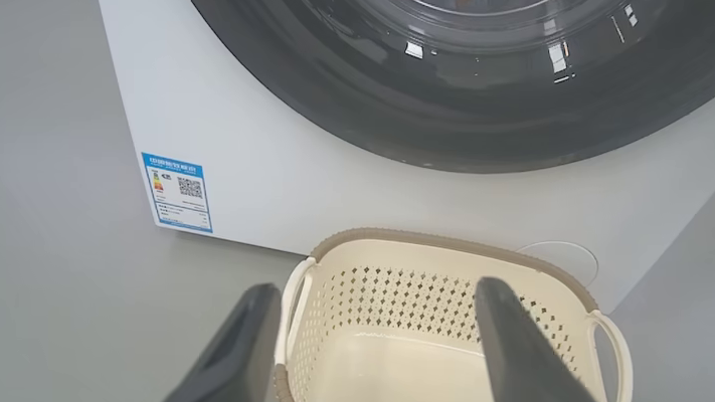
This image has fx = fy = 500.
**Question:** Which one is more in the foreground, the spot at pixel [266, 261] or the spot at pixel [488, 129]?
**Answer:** The spot at pixel [488, 129].

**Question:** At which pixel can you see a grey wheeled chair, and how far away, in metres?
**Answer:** I can't answer that: there isn't a grey wheeled chair in the photo.

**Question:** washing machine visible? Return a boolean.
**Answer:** True

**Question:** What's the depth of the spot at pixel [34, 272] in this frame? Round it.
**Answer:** 0.56 m.

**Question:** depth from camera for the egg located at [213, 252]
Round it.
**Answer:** I can't tell, because I don't see any egg.

